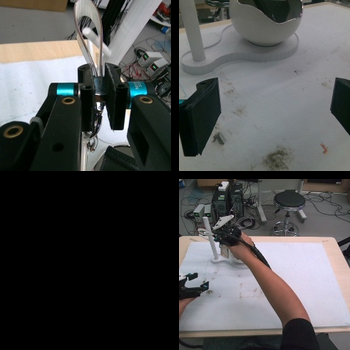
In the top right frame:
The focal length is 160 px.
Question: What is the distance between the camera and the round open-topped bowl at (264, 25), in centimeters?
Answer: 24.7 centimeters

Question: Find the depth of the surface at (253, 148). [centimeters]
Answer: 16.4 centimeters

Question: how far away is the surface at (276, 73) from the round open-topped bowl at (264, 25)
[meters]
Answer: 0.080 meters

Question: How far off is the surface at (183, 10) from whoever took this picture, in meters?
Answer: 0.202 meters

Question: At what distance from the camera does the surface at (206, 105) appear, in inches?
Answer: 3.3 inches

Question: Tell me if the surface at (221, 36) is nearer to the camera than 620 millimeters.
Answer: Yep

